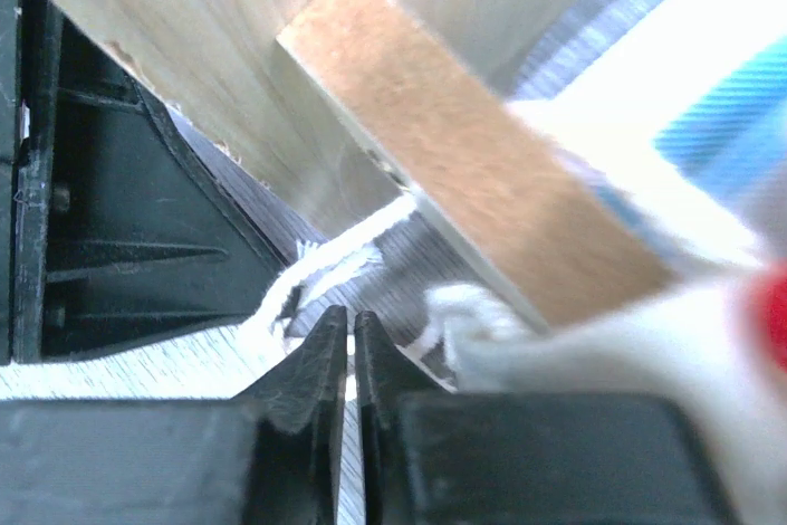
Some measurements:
Can you tell how far the light-wood end board at (419,111) is from the camera? Give it in cm.
Answer: Roughly 5.2 centimetres from the viewpoint.
Work out how far left or right the light-wood end board at (419,111) is from the claw. Give it in cm.
Answer: It's 0.9 centimetres right.
